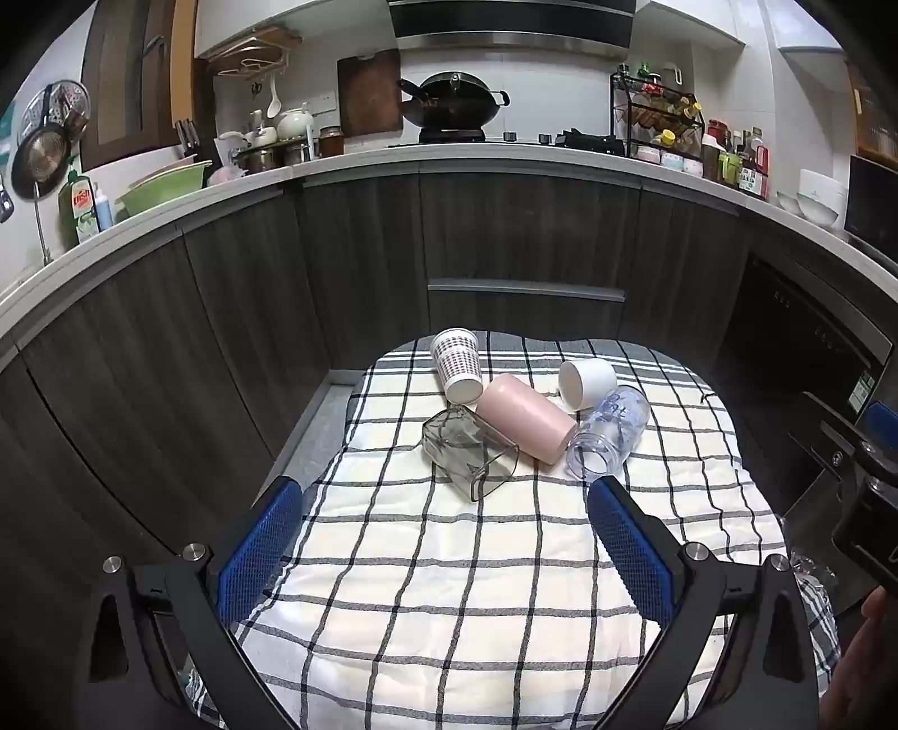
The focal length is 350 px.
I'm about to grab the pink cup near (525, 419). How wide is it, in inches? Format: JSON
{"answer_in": 2.6}
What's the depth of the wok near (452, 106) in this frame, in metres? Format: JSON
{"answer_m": 0.790}
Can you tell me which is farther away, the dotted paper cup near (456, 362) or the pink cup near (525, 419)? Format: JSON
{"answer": "dotted paper cup"}
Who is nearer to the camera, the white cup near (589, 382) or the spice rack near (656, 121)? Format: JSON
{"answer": "white cup"}
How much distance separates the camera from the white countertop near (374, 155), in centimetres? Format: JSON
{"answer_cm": 74.7}
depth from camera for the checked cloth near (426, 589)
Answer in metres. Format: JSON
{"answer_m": 0.277}
